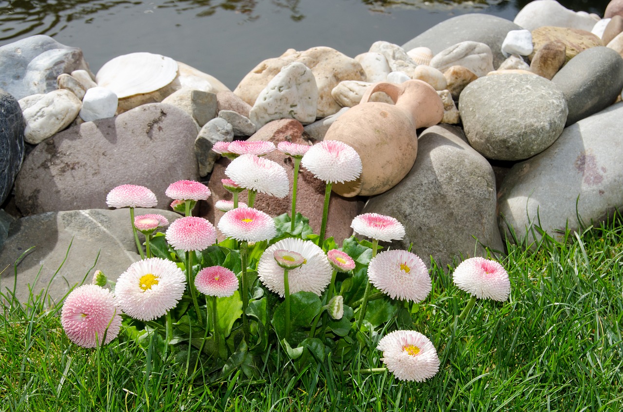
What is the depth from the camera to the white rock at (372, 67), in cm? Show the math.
Edges: (368, 51), (383, 81)
Actual span across the view ≈ 25.8 cm
Span in pixels = √((383 - 368)² + (81 - 51)²) = 34 px
Focal length ≈ 500 px
Distance = focal length · actual span / span in pixels = 500 · 25.8 / 34 = 379.4 cm
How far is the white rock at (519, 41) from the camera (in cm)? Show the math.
Edges: (501, 45), (533, 45)
Actual span across the view ≈ 25.8 cm
Span in pixels = 533 - 501 = 32 px
Distance = focal length · actual span / span in pixels = 500 · 25.8 / 32 = 403.1 cm
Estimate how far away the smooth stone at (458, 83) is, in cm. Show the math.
Edges: (475, 74), (453, 99)
Actual span across the view ≈ 22.6 cm
Span in pixels = √((475 - 453)² + (99 - 74)²) = 33 px
Distance = focal length · actual span / span in pixels = 500 · 22.6 / 33 = 342.4 cm
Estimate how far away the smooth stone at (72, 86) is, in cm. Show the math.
Edges: (57, 77), (85, 92)
Actual span across the view ≈ 21.1 cm
Span in pixels = √((85 - 57)² + (92 - 77)²) = 32 px
Distance = focal length · actual span / span in pixels = 500 · 21.1 / 32 = 329.7 cm
